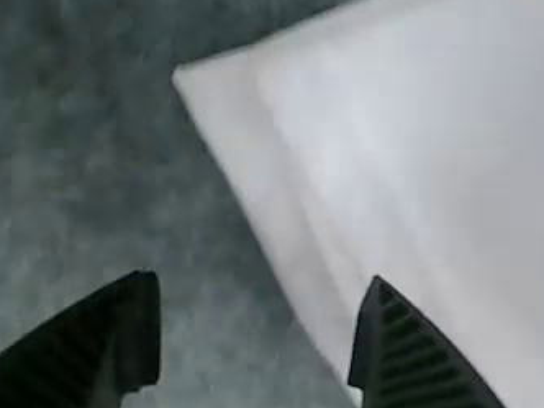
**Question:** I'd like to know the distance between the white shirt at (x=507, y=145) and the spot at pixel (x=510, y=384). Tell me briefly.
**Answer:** distance from the white shirt at (x=507, y=145) to the spot at pixel (x=510, y=384) is roughly 0.070 metres

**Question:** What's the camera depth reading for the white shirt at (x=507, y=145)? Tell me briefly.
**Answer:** The distance from the camera to the white shirt at (x=507, y=145) is 0.155 metres.

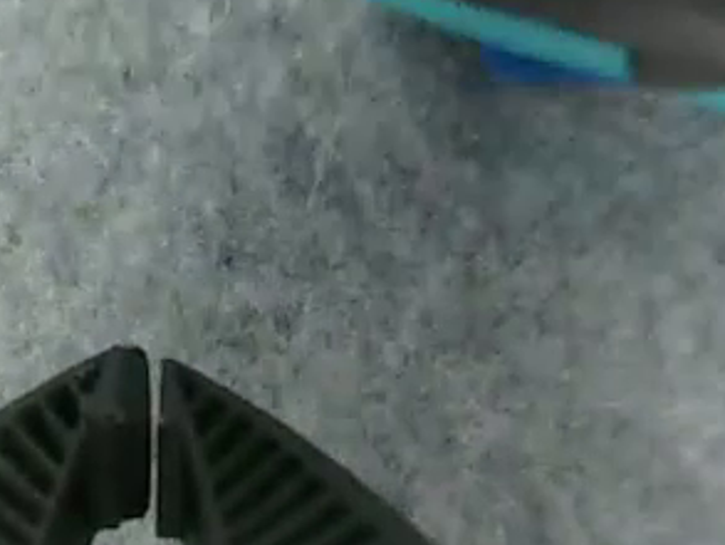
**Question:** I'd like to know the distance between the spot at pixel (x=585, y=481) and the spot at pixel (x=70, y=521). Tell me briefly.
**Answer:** distance from the spot at pixel (x=585, y=481) to the spot at pixel (x=70, y=521) is roughly 0.089 metres

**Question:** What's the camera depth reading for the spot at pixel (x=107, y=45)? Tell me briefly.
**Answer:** The distance from the camera to the spot at pixel (x=107, y=45) is 0.171 metres.

